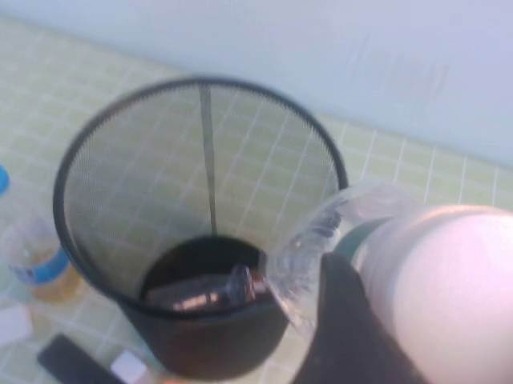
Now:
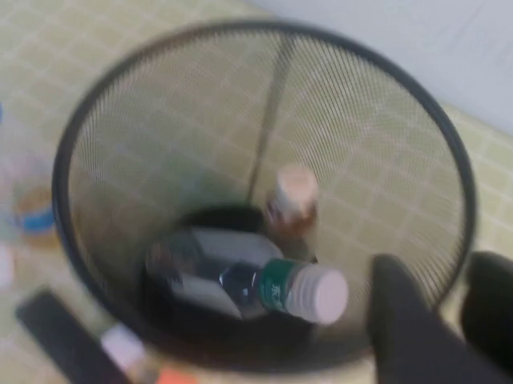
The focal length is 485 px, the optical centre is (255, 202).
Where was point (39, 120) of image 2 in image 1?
[35, 202]
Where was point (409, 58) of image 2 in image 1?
[329, 94]
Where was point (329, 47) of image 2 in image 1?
[237, 90]
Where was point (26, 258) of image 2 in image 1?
[40, 313]
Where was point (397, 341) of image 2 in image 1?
on the gripper
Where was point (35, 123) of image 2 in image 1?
[32, 205]
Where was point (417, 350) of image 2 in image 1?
on the gripper
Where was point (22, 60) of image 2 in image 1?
[14, 158]
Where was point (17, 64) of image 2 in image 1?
[10, 162]
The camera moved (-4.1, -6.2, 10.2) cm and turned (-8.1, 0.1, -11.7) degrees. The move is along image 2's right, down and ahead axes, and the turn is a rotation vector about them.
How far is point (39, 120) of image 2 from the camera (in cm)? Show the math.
Match in image 1: (35, 202)
Lens distortion: small
With the camera's turn undone = (35, 202) rotated by (8.1, -0.1, 11.7) degrees = (42, 88)
Parallax in y = 88 - 120 = -32 px
Pixels from centre = 88 - 202 = -114 px
Depth = (focal length · move down - pixels from centre · move ahead) / parallax = (485 · (-6.2) - (-114) · 10.2) / (-32) = (-3007 - (-1162.8)) / (-32) = -1844.2 / (-32) = 57.6 cm
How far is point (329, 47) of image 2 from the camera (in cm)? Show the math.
Match in image 1: (237, 90)
Lens distortion: small
With the camera's turn undone = (237, 90) rotated by (8.1, -0.1, 11.7) degrees = (267, 14)
Parallax in x = 267 - 329 = -62 px
Pixels from centre = 267 - 255 = 12 px
Depth = (focal length · move right - pixels from centre · move ahead) / parallax = (485 · (-4.1) - 12 · 10.2) / (-62) = (-1988.5 - 122.4) / (-62) = -2110.9 / (-62) = 34.0 cm
